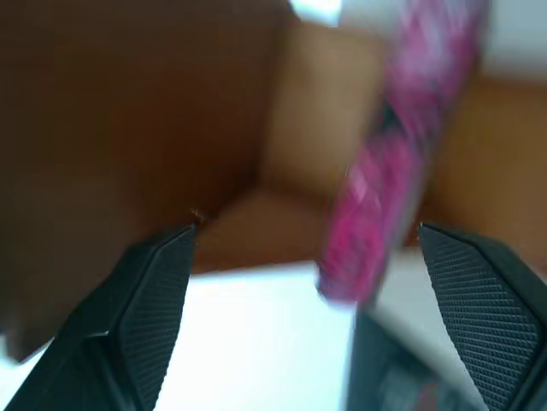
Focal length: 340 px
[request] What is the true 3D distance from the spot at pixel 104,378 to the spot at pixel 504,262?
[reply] 8.5 centimeters
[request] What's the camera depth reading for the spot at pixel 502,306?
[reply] 6.8 centimeters
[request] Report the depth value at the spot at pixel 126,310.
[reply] 6.3 centimeters
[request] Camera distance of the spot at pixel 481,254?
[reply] 7.6 centimeters
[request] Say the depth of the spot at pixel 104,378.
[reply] 6.1 centimeters
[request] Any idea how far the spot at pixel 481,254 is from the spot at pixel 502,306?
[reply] 1.2 centimeters
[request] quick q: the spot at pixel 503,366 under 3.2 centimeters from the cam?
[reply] no
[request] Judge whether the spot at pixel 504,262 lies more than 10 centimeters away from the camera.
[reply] no
